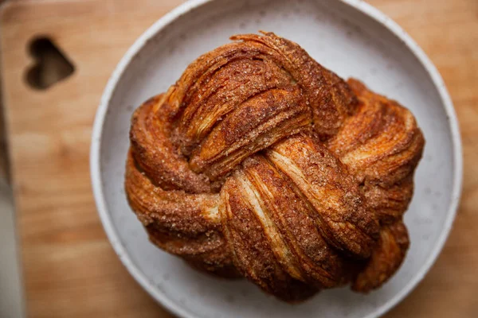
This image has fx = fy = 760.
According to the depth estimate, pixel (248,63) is 27.1 centimetres from the camera.
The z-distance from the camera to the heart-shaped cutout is 35.4 centimetres.
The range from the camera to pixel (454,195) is 31.2 centimetres.
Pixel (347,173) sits 27.0 centimetres from the camera.
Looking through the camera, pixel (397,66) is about 32.3 centimetres away.
